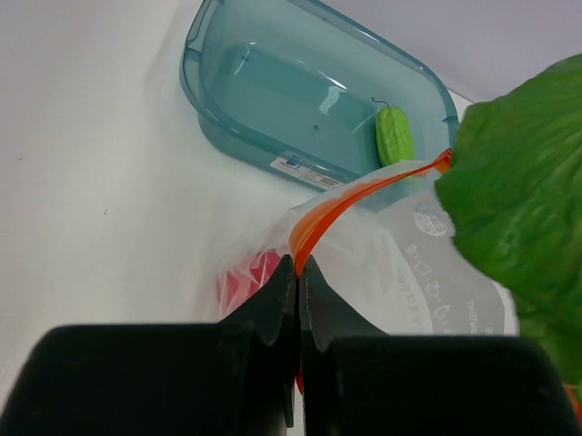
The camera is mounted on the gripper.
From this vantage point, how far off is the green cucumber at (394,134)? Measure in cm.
49.3 cm
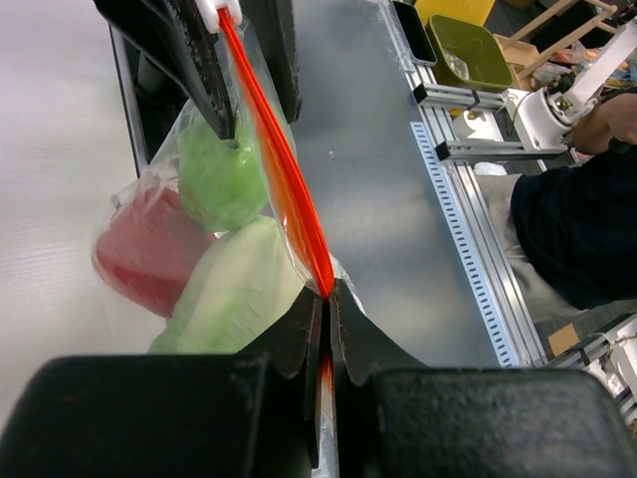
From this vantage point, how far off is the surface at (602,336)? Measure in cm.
74.4 cm
